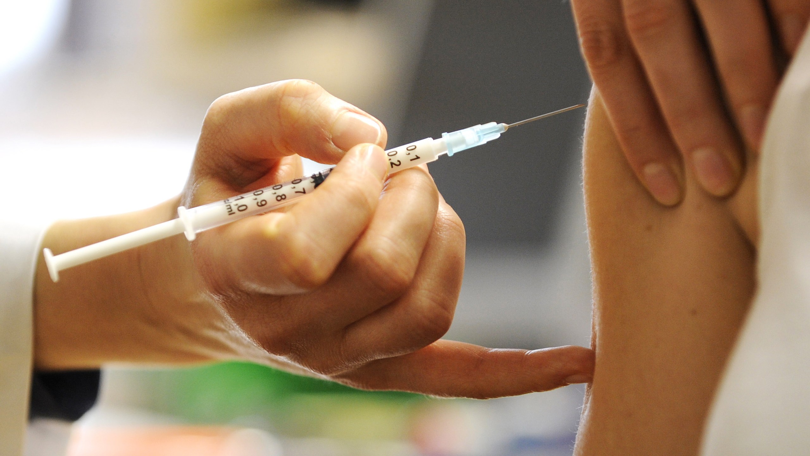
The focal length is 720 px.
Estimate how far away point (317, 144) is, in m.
0.22
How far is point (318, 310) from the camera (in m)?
0.21
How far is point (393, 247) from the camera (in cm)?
20.1
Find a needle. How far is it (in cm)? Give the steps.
Pixel: (543, 116)
Edge pixels: (504, 128), (584, 104)
Apparent span = sqrt((584 - 504)**2 + (128 - 104)**2) = 84 px
Actual span ~ 2.5 cm
Depth = focal length * actual span / apparent span = 720 * 2.5 / 84 = 21.4 cm
